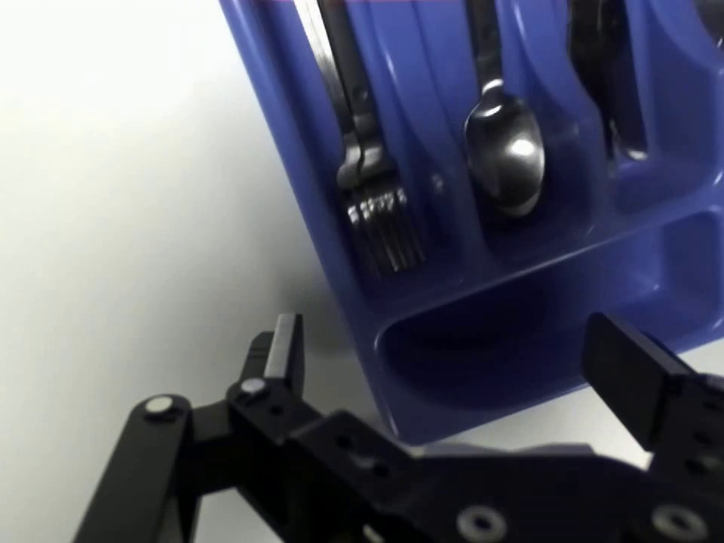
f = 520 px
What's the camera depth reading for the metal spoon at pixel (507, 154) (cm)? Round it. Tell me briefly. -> 27 cm or so.
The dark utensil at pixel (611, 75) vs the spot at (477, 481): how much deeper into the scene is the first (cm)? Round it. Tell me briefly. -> Something like 20 cm.
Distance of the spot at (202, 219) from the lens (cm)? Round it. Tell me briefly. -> About 28 cm from the camera.
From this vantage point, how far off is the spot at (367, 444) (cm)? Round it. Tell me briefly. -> The camera is 9 cm from the spot at (367, 444).
